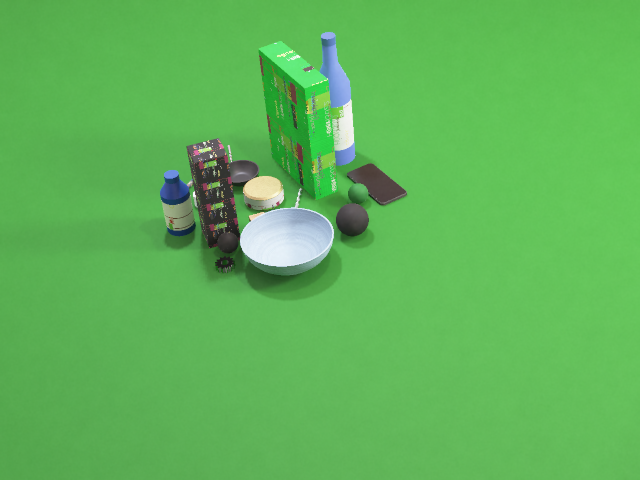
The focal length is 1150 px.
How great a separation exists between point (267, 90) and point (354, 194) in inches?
11.63

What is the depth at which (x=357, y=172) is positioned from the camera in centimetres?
248.7

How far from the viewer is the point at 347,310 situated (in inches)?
84.80

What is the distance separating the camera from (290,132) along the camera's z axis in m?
2.417

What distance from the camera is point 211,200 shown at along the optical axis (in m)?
2.266

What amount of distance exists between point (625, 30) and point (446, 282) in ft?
3.496

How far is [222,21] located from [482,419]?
157.8 cm

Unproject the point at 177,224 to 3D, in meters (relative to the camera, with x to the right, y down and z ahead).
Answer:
(-0.292, -0.032, 2.355)

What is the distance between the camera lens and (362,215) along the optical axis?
7.513 feet

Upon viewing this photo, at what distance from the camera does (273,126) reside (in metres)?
2.492

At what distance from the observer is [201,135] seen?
8.751 feet

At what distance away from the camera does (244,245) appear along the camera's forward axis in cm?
226.3

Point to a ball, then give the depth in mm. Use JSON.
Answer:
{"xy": [227, 242], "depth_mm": 2288}

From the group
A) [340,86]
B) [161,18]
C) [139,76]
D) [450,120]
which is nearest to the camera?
[340,86]

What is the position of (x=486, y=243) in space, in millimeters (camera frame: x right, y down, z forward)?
(330, 7, 2276)

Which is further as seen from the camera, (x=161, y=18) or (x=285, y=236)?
(x=161, y=18)

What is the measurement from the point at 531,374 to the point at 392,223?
1.642 ft

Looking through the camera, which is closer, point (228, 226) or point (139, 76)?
point (228, 226)
